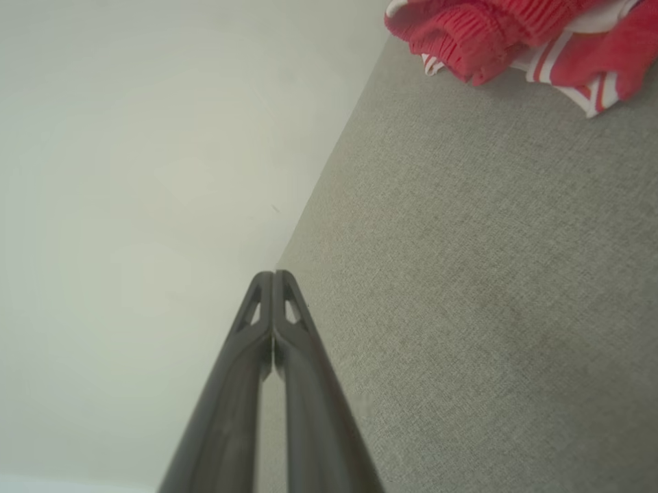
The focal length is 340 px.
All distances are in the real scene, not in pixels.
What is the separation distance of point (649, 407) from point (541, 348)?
0.134 ft

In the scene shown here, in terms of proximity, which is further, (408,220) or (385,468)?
(408,220)

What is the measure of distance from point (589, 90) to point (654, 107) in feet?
0.088

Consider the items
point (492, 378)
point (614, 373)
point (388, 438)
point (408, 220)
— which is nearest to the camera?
point (614, 373)

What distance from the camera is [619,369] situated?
134 mm

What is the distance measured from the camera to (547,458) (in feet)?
0.464

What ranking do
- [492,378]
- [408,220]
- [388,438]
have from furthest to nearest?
[408,220]
[388,438]
[492,378]

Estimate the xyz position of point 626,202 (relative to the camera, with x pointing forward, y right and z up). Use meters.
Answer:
(0.151, 0.122, 0.018)

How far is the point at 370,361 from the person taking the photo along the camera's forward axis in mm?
244

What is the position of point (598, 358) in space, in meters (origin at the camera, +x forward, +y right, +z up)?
(0.141, 0.107, -0.045)

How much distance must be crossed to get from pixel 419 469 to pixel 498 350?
0.264 ft

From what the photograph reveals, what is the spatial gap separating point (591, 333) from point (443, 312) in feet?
0.241

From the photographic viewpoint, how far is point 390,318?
0.243 m

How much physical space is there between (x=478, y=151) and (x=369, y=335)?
144 millimetres

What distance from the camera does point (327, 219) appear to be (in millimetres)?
412

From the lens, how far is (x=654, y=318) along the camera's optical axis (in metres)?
0.131

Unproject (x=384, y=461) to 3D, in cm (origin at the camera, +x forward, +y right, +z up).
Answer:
(20.4, 3.5, -13.5)

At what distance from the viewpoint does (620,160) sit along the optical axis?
0.158m

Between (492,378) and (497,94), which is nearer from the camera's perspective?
(492,378)

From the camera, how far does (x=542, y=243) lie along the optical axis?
0.570ft

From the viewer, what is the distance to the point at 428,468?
181 mm

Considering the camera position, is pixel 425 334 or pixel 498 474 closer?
pixel 498 474

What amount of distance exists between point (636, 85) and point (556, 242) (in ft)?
0.226
